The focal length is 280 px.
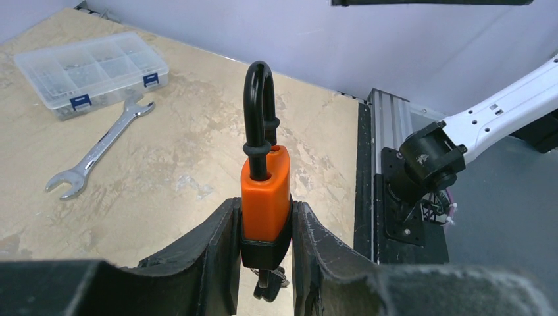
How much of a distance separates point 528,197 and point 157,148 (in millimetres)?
751

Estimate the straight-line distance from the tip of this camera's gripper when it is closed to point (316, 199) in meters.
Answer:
0.341

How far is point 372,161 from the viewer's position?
563 mm

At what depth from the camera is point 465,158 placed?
393 millimetres

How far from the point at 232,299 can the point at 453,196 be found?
569 mm

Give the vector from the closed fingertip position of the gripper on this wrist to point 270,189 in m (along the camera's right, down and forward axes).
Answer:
(0.003, -0.013, -0.041)

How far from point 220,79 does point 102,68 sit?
21.8 cm

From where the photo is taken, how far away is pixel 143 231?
38.1 centimetres

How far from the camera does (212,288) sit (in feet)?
0.238

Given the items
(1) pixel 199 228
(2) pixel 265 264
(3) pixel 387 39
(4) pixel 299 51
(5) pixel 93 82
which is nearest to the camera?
(1) pixel 199 228

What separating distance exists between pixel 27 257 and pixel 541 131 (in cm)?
101.1

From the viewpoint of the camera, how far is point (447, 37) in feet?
1.902

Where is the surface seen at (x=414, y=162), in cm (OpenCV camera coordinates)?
(19.5, 0.4, 42.0)

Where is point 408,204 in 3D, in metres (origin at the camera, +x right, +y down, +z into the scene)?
(0.214, 0.075, 0.480)

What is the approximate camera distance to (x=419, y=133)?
42.2 centimetres

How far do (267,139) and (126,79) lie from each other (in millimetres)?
475

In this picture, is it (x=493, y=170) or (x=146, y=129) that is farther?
(x=493, y=170)

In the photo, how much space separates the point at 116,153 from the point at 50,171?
8.6 cm

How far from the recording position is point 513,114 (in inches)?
14.48

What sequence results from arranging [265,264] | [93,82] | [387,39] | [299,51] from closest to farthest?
[265,264]
[93,82]
[387,39]
[299,51]

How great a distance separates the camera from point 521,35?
1.797 ft

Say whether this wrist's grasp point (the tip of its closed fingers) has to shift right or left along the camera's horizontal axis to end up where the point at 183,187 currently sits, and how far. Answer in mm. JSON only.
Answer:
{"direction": "left", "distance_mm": 146}

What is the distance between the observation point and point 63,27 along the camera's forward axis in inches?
23.32

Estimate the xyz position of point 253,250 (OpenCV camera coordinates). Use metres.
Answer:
(-0.013, 0.038, 0.120)

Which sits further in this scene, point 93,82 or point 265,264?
point 93,82

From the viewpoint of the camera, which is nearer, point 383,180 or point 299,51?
point 383,180

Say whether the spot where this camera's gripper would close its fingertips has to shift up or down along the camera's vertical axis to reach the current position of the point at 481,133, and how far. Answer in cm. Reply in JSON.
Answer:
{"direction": "up", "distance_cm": 6.0}
